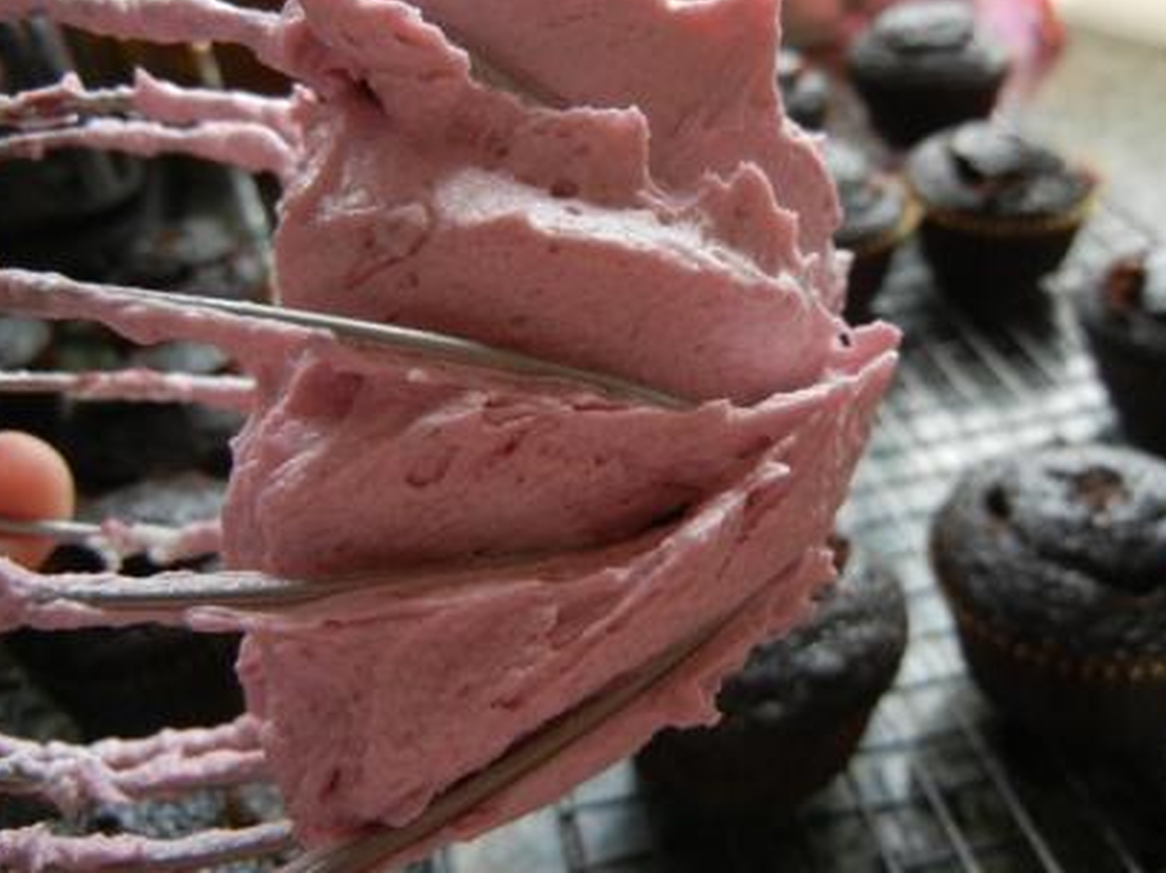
quick q: the cupcake top at pixel [995, 173] under 0.37 meters from the cam? Yes or no?
=> No
Does the cupcake wrapper at pixel [1009, 222] or the baked muffin at pixel [791, 707] sit farther from the camera?
=> The cupcake wrapper
Can you tell if the surface at [874, 305] is more than 1 meter away from the camera? Yes or no?
=> No
Give me the direct distance from the cupcake top at pixel [995, 173] to the cupcake wrapper at pixel [1009, 222].
=> 0.021 meters
How far does the surface at [357, 604] lie from the point of view of this shot?
=> 0.396 meters
